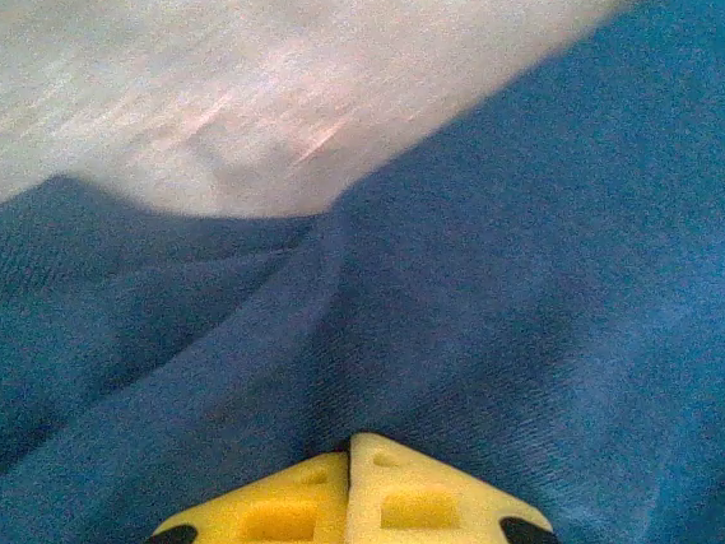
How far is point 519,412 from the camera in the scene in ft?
0.278

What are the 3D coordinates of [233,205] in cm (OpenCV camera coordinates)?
(-2.2, -1.1, 8.5)

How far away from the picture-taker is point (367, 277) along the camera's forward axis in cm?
9.0

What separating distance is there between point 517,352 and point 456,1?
0.061 m

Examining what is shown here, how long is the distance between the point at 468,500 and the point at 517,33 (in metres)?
0.076

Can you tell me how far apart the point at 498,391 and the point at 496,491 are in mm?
20

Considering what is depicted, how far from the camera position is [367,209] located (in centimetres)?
9.1

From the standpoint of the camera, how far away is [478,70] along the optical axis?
0.088m

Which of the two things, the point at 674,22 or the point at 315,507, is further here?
the point at 674,22

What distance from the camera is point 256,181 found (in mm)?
85

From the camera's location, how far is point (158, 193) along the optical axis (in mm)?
83

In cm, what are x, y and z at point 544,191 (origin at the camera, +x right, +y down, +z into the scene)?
(3.3, -1.5, 9.3)

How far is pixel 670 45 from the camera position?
0.313 feet

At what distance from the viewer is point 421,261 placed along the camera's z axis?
90 millimetres

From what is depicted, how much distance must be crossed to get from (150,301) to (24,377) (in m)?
0.024

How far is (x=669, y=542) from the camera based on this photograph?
0.098 meters

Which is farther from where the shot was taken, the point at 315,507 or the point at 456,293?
the point at 456,293

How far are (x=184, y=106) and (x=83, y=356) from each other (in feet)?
0.147

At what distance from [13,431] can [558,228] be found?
0.100 m

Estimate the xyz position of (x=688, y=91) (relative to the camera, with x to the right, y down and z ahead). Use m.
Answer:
(0.061, -0.034, 0.096)
